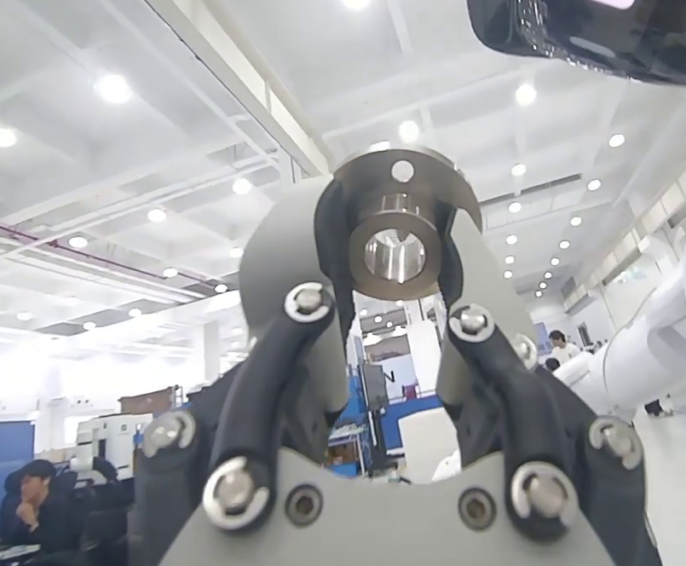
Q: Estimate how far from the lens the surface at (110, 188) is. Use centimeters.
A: 581.6 cm
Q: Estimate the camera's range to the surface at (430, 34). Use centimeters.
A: 432.4 cm
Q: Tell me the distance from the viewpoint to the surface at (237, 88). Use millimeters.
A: 4119 mm
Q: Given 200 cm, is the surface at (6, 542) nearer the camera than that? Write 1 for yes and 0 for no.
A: 0
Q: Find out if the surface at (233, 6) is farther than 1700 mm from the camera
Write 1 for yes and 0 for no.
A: 1
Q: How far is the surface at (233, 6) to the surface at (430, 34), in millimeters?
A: 2196 mm
